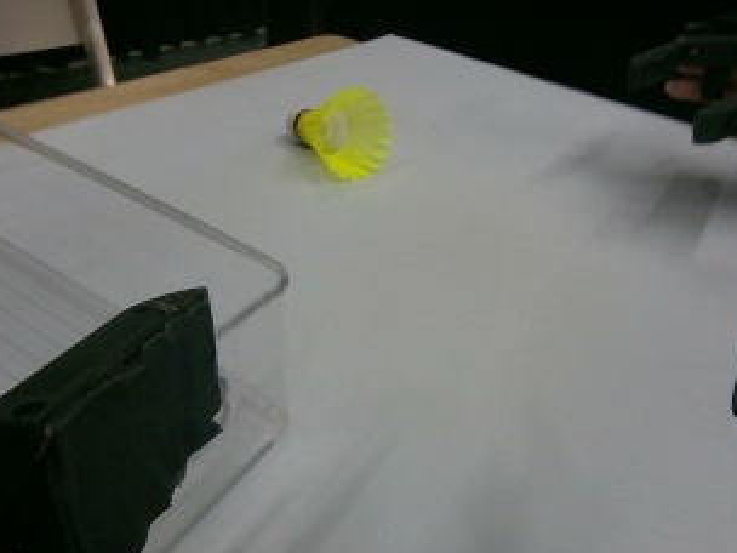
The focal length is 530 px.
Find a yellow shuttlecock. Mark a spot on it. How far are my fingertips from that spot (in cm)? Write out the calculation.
Where the fingertips would meet: at (471, 326), depth: about 11.4 cm
Yellow shuttlecock: at (343, 127), depth: about 38.4 cm
Ahead = object depth - fingertip depth = 38.4 - 11.4 = 27.0 cm
Right of the fingertips: about -7.1 cm
Down from the fingertips: about -12.7 cm
Straight-line distance = sqrt(ahead^2 + right^2 + down^2) = sqrt(27.0^2 + (-7.1)^2 + (-12.7)^2) = 30.7 cm
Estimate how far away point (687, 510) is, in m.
0.22
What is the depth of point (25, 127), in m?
0.38
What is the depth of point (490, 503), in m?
0.21
